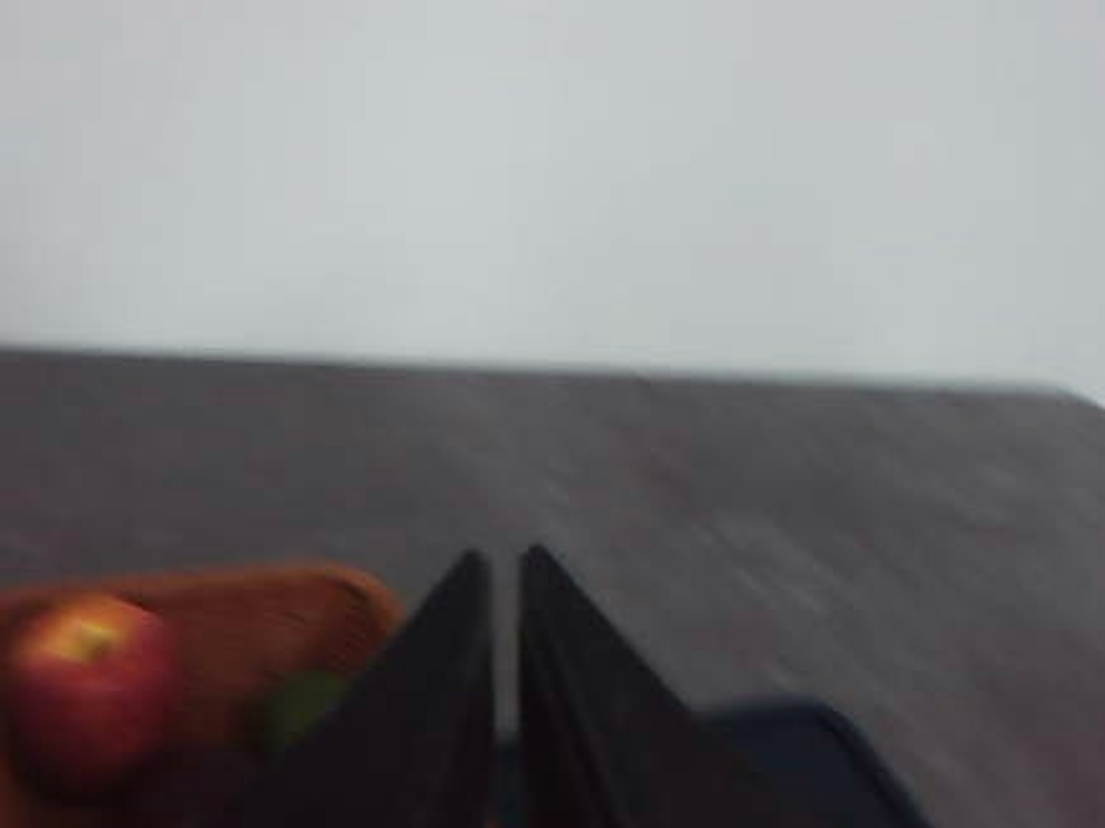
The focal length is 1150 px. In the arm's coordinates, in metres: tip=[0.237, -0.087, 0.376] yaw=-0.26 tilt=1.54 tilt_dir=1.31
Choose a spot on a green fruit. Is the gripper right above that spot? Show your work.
Green fruit: pixel (303, 697)
Going straight down, the gripper lands: below the image
Error right in the image ≈ -0.023 m
Error up in the image ≈ 0.286 m
Image right, in the arm's axes = (cos(yaw), sin(yaw)) = (cos(-0.26), sin(-0.26)) = (0.966, -0.257)
Image up, in the arm's axes = (-sin(yaw), cos(yaw)) = (0.257, 0.966)
Move = error right · image right + error up · image up = -0.023 · (0.966, -0.257) + 0.286 · (0.257, 0.966) = (0.051, 0.282) m
Target = tip + move = (0.237, -0.087) + (0.051, 0.282) = (0.288, 0.195) m
Distance to move = √(0.051² + 0.282²) = 0.287 m
Lined up (within 0.02 m)? 0.287 ≥ 0.02, so no
